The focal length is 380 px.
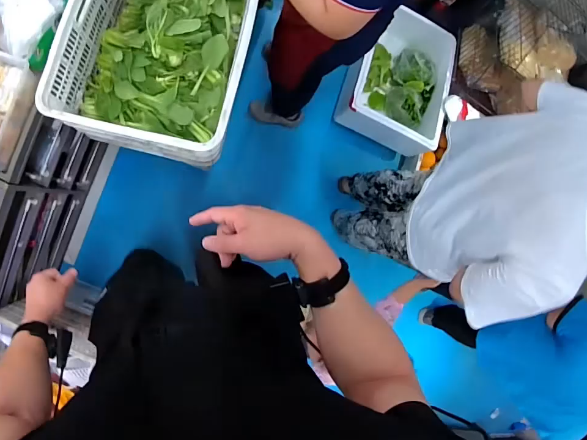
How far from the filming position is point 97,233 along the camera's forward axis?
1.518 meters

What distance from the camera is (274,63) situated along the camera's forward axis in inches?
43.55

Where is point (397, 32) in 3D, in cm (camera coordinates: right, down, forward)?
(57.2, -87.0, 164.3)

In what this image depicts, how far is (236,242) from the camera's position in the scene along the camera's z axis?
0.487 metres

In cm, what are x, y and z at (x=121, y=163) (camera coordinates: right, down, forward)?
(-73.9, -24.2, 148.5)

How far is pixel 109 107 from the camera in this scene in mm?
802

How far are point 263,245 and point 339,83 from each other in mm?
1319

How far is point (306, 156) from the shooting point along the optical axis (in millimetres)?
1711

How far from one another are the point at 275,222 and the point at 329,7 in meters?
0.414

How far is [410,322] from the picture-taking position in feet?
6.127

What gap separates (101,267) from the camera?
1.546 meters

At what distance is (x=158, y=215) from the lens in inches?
63.57

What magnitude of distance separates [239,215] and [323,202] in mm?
1247

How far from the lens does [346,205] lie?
69.33 inches

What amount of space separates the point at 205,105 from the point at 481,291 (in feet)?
2.506

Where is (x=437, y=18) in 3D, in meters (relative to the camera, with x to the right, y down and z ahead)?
(0.804, -0.945, 1.615)
